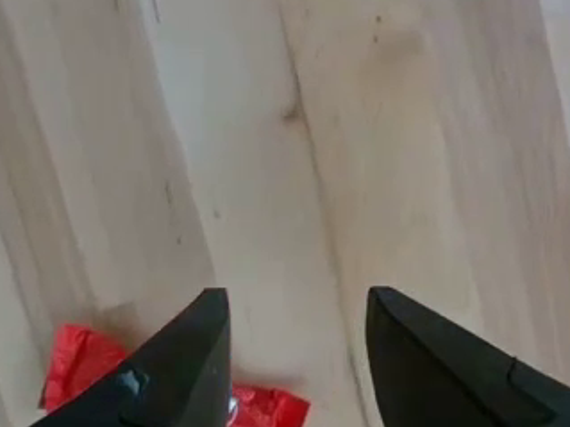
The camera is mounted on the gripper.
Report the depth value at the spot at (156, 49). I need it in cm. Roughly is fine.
20 centimetres or so.
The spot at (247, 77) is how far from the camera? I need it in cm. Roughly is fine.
About 20 centimetres.
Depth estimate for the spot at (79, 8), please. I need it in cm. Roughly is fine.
Roughly 19 centimetres.
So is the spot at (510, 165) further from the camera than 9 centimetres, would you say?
Yes
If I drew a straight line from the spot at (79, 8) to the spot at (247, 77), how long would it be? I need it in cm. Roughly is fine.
roughly 6 centimetres
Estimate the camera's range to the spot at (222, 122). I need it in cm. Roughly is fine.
About 20 centimetres from the camera.
